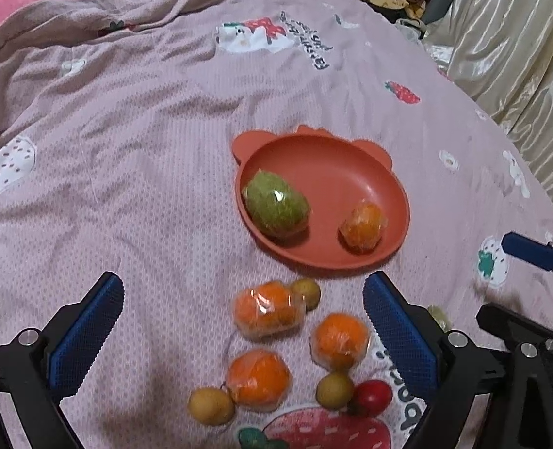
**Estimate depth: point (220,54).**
Around 0.361 metres.

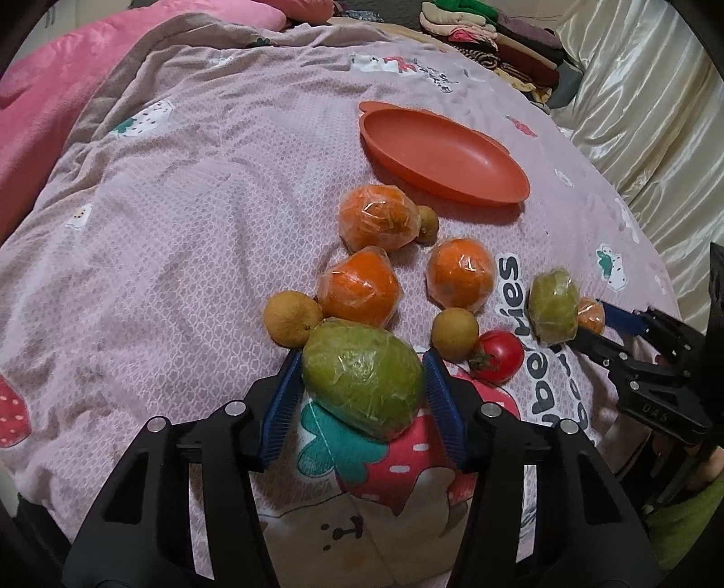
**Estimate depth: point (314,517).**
Around 0.090 metres.

